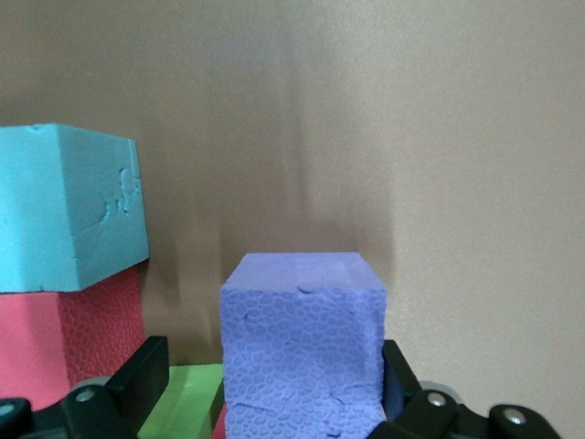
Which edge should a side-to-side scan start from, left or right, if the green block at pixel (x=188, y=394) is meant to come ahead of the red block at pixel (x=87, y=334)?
Right.
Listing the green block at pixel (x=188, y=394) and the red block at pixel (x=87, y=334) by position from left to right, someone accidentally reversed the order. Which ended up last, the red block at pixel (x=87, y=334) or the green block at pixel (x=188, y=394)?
The red block.
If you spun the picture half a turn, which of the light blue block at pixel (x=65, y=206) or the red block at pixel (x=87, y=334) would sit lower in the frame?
The light blue block.
